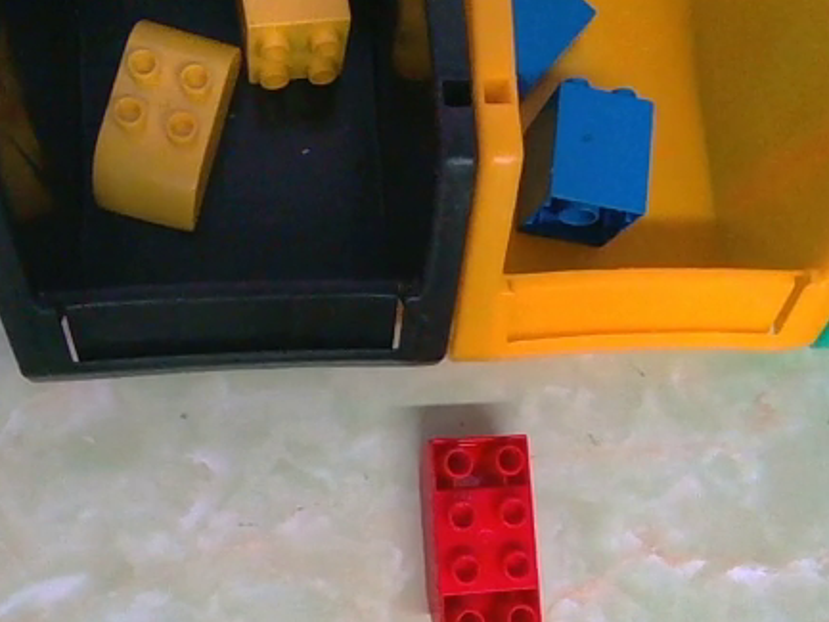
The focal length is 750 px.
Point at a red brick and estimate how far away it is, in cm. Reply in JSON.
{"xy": [483, 540], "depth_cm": 22.8}
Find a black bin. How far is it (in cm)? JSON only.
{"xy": [223, 326], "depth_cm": 20.7}
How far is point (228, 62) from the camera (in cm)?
23.4
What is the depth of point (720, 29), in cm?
26.2
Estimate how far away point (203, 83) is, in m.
0.23
